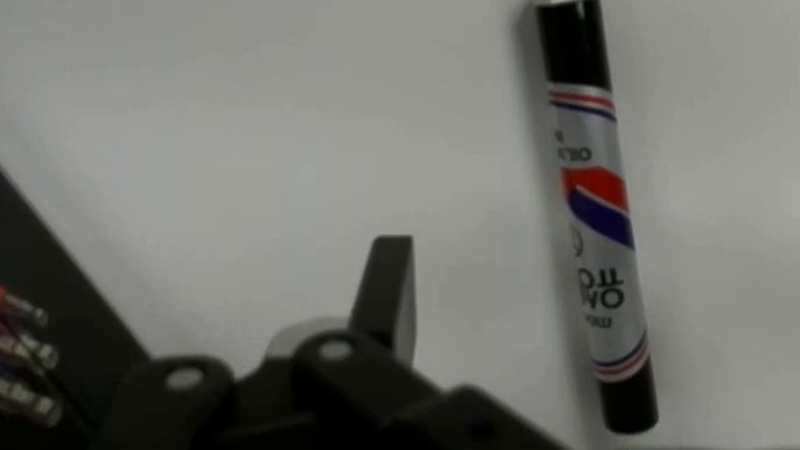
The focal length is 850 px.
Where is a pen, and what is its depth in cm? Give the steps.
Location: (594, 210)
Edges: (567, 211), (627, 203)
Span in the image = sqrt((627 - 567)^2 + (211 - 203)^2) = 61 px
True span: about 1.5 cm
Distance from the camera = focal length * true span / span in the image = 850 * 1.5 / 61 = 20.9 cm
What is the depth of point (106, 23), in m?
0.222
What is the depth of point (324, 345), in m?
0.115
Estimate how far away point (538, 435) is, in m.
0.092
